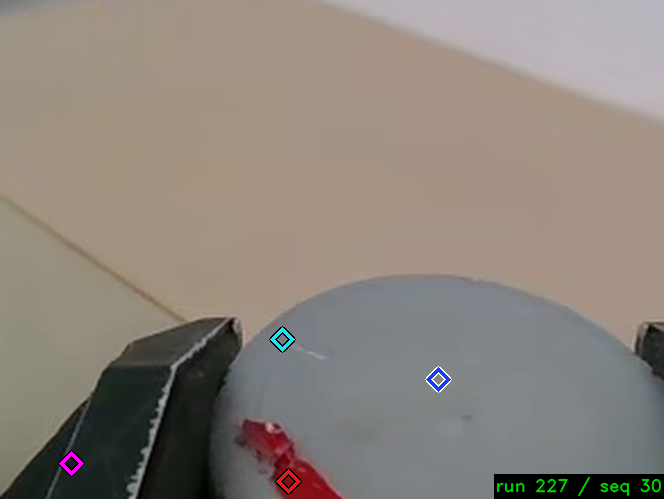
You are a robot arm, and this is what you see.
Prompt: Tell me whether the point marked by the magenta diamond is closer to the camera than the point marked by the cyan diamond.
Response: yes

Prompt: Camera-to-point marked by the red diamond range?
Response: 0.076m

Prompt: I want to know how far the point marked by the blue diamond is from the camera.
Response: 0.089m

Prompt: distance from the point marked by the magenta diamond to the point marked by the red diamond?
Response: 0.019m

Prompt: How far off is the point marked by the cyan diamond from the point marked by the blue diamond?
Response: 0.017m

